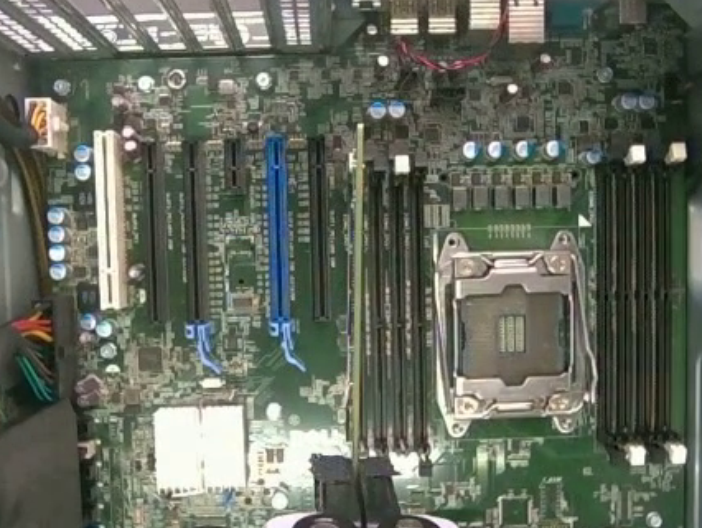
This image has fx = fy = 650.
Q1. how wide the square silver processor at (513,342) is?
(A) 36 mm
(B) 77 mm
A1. B

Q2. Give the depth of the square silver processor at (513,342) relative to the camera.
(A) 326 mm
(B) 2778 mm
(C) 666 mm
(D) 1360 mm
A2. A

